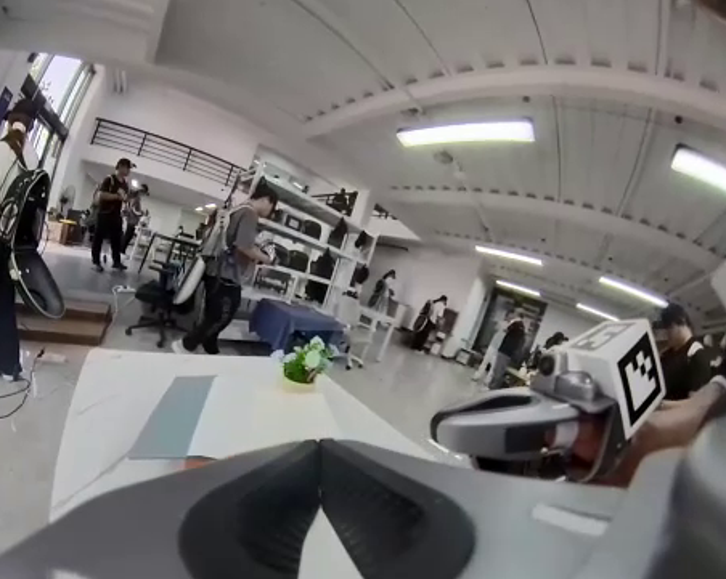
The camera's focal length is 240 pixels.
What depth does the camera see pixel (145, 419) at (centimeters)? Close to 27.4 centimeters.
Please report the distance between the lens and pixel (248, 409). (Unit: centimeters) It's roughly 32.5 centimeters from the lens.
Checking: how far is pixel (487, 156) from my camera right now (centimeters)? About 259.6 centimeters from the camera.
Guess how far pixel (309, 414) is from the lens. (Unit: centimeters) Roughly 38.1 centimeters from the viewpoint.
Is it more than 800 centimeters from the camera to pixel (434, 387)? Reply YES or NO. NO
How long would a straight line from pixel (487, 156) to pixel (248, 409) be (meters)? About 3.276 meters apart.
